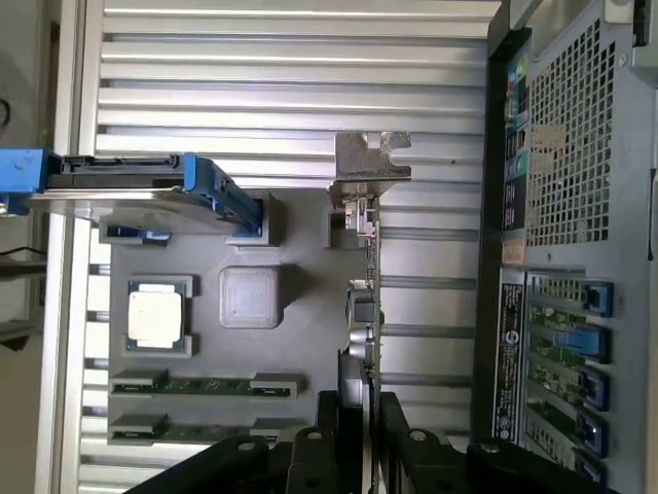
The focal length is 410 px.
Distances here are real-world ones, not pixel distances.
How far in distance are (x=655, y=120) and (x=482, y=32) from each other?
20.7 cm

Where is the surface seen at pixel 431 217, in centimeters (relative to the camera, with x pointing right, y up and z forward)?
(8.2, 2.7, 32.0)

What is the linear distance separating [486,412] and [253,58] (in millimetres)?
335

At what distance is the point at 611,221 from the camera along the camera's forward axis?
17.6 cm

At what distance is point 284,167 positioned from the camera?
32.8 centimetres

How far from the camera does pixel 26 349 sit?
1.202 m

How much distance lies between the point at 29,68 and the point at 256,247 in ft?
3.938

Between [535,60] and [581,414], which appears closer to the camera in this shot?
[581,414]

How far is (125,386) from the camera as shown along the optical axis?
0.978 feet

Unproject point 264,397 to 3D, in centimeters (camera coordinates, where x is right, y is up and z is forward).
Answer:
(-4.6, -10.5, 29.2)

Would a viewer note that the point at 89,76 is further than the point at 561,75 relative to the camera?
Yes

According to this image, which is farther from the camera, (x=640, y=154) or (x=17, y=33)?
(x=17, y=33)

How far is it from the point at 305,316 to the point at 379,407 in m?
0.192

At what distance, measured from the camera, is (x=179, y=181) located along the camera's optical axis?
0.171m

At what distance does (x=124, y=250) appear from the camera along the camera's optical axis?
1.059 feet

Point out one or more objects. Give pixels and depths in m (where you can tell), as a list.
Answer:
- gpu (369, 267)
- plain grey block (249, 298): 0.181 m
- chip (157, 314): 0.306 m
- tray (298, 340): 0.317 m
- silver bracket (369, 163)

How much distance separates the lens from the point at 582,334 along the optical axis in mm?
189

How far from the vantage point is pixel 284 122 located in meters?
0.329
